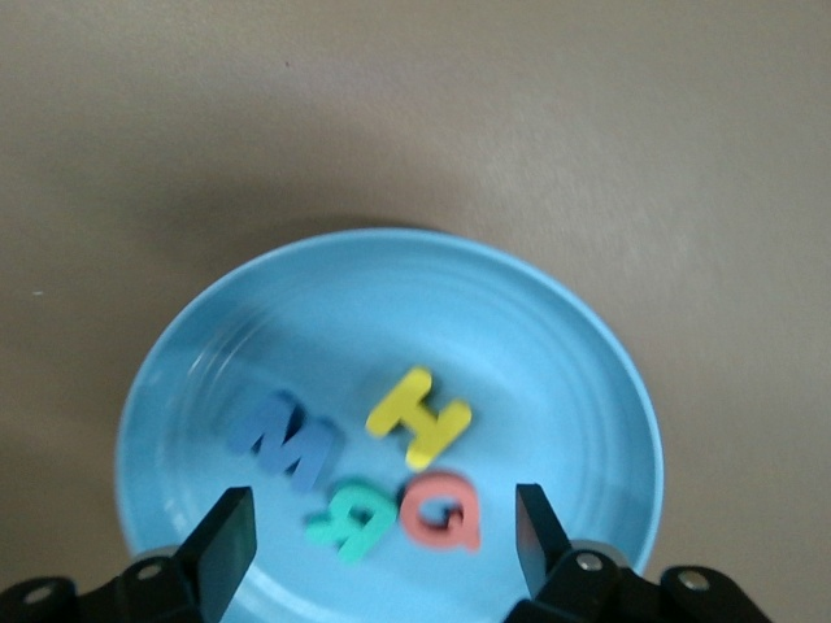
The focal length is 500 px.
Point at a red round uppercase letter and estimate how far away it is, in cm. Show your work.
Position in the image: (460, 531)
Edges: (399, 511), (479, 511)
Size in pixels = 479 - 399 = 80 px
True size ≈ 3.2 cm
Depth = focal length · true size / size in pixels = 500 · 3.2 / 80 = 20.0 cm
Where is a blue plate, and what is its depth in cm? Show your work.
Position in the image: (327, 318)
Edges: (121, 426), (656, 426)
Size in pixels = 656 - 121 = 535 px
True size ≈ 18.3 cm
Depth = focal length · true size / size in pixels = 500 · 18.3 / 535 = 17.1 cm
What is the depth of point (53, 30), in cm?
16.8
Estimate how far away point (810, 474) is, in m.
0.201
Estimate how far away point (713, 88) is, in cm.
16.9
